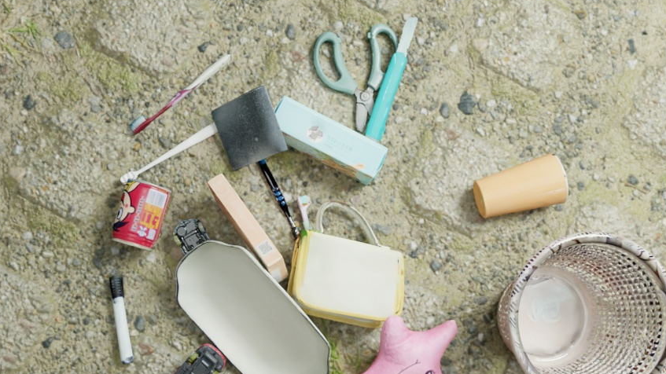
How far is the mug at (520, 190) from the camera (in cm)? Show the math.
Edges: (474, 197), (566, 176)
True size across the view: about 14.1 cm
Apparent size = sqrt((566 - 474)^2 + (197 - 176)^2) = 94 px
Focal length: about 720 px
Depth = focal length * true size / apparent size = 720 * 14.1 / 94 = 108.0 cm
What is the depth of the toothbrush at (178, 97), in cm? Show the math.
Edges: (132, 131), (229, 54)
True size across the view: about 18.7 cm
Apparent size = sqrt((229 - 132)^2 + (131 - 54)^2) = 124 px
Depth = focal length * true size / apparent size = 720 * 18.7 / 124 = 108.6 cm
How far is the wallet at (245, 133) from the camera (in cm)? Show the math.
Edges: (239, 96), (264, 159)
True size across the view: about 9.9 cm
Apparent size = sqrt((264 - 239)^2 + (159 - 96)^2) = 68 px
Depth = focal length * true size / apparent size = 720 * 9.9 / 68 = 104.8 cm
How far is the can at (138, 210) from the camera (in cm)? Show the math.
Edges: (150, 183), (132, 246)
True size across the view: about 9.6 cm
Apparent size = sqrt((150 - 132)^2 + (246 - 183)^2) = 66 px
Depth = focal length * true size / apparent size = 720 * 9.6 / 66 = 104.7 cm
